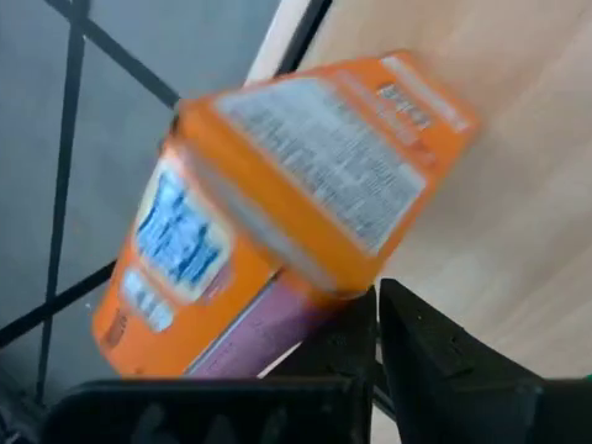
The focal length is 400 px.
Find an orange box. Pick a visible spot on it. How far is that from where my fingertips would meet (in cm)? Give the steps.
Where the fingertips would meet: at (377, 295), depth ≈ 11.0 cm
Orange box: at (307, 159), depth ≈ 7.9 cm
Forward = object depth - fingertip depth = 7.9 - 11.0 = -3.1 cm
Right of the fingertips ≈ -1.7 cm
Down from the fingertips ≈ -3.2 cm
Distance = √(forward² + right² + down²) = √((-3.1)² + (-1.7)² + (-3.2)²) = 4.8 cm
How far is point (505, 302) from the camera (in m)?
0.190
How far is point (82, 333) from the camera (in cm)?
248.5
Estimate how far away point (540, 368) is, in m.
0.198
